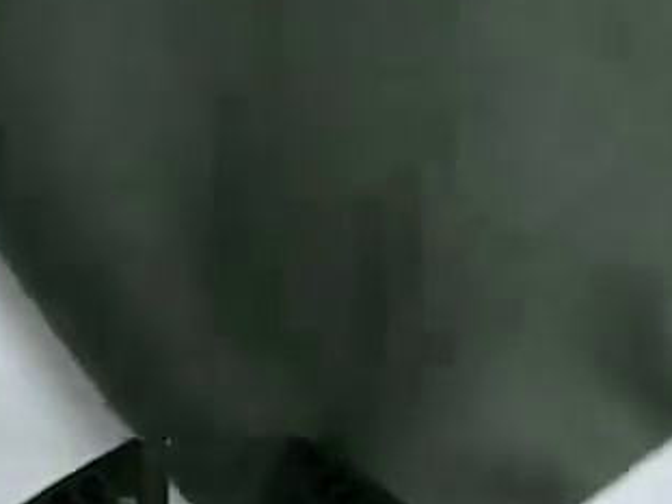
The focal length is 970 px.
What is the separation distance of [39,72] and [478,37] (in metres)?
0.06

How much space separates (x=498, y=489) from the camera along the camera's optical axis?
0.517 ft

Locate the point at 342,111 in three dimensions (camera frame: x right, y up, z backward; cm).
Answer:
(0.1, 2.1, -14.8)

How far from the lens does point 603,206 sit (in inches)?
6.05

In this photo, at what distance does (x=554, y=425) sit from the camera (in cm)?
15.8

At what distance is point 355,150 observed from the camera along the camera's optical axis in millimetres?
149

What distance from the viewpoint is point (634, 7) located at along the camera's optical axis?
0.15 meters

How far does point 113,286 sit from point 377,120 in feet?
0.15

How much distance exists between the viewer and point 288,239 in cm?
15.0

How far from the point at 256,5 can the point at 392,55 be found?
2.1 cm

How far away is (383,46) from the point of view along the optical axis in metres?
0.15

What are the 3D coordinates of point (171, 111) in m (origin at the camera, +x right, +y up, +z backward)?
(-0.024, 0.021, -0.146)

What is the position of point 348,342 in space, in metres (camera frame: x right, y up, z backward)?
(0.002, -0.014, -0.153)

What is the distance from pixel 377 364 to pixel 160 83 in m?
0.05

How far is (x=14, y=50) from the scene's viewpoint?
0.466ft

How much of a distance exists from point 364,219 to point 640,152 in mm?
42

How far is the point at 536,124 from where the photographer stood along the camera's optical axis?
0.15 meters

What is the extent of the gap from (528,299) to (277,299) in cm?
3.8
